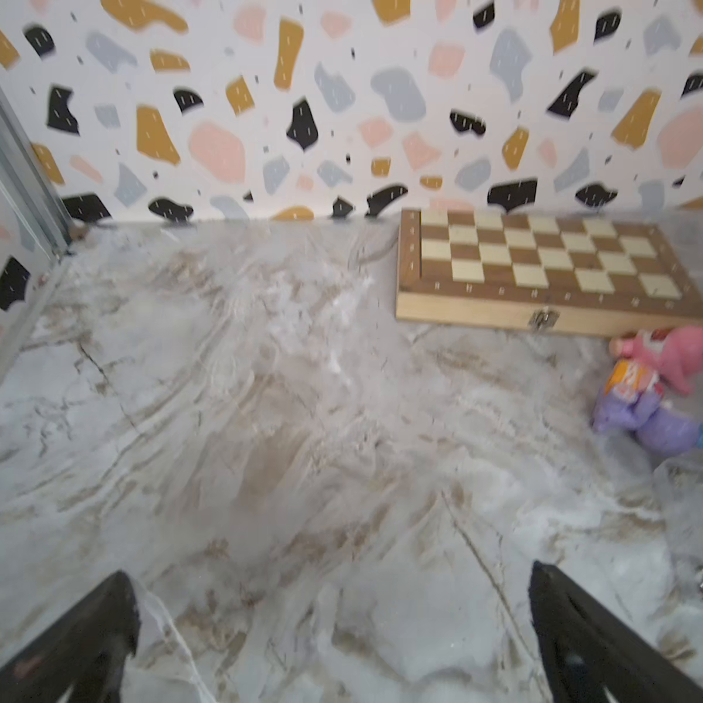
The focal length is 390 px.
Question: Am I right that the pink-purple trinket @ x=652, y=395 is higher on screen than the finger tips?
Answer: Yes.

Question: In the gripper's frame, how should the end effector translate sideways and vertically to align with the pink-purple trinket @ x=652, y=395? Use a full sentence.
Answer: In the end effector's frame, pointing the fingers straight at the pink-purple trinket @ x=652, y=395 calls for a shift of 199 mm right and 39 mm down.

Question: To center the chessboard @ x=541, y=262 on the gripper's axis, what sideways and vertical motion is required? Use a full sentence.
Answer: The lateral and vertical move bringing the gripper in line with the chessboard @ x=541, y=262 is 174 mm right and 10 mm up.

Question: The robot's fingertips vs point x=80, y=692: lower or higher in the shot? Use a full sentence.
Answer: In the shot, the robot's fingertips appear higher than point x=80, y=692.

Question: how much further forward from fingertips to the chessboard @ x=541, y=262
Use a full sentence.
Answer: In the gripper's forward direction, the gap from the tips to the chessboard @ x=541, y=262 measures 273 mm.

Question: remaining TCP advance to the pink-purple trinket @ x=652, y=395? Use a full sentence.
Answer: The forward distance from the fingertips along the gripper's pointing direction to the pink-purple trinket @ x=652, y=395 is 151 mm.

